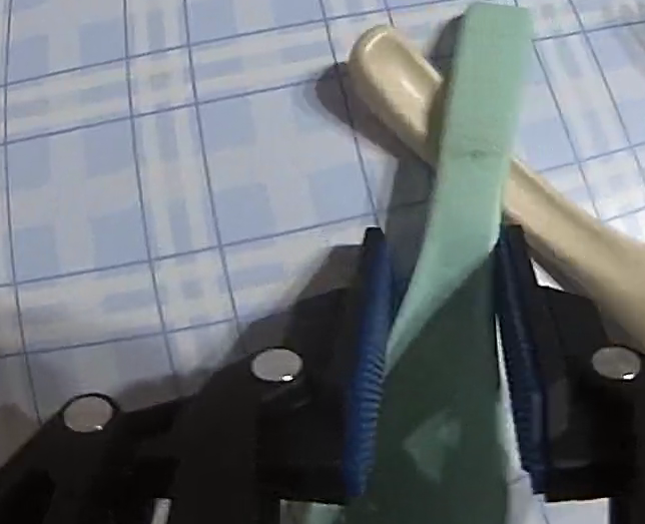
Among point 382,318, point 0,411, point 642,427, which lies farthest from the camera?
point 0,411

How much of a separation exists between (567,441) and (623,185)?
8.8cm

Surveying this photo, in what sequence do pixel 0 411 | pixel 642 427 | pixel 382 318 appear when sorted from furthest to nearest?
pixel 0 411 > pixel 382 318 > pixel 642 427

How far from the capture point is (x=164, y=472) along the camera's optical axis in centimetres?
8.0

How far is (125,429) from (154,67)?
0.306ft

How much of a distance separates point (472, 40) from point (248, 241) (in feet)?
0.226

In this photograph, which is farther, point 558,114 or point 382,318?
point 558,114

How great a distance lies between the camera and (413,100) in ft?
0.434

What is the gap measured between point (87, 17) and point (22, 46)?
20 mm

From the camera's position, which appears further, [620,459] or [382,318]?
[382,318]

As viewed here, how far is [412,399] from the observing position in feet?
0.385

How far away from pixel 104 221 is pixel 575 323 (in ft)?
0.329

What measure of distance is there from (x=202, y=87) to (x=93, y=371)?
70 millimetres

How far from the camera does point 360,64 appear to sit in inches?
5.28

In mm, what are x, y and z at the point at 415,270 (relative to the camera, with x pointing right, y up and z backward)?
(20, -2, -133)

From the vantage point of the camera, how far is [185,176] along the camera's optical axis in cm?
13.7

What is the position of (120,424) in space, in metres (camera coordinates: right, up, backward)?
(-0.027, -0.023, -0.079)

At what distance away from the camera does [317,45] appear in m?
0.143

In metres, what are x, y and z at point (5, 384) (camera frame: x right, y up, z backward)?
(-0.074, -0.032, -0.129)

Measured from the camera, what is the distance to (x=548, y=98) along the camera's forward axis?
141 mm

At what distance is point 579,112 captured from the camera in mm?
140

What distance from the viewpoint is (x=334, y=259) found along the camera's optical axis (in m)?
0.134

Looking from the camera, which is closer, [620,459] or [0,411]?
[620,459]
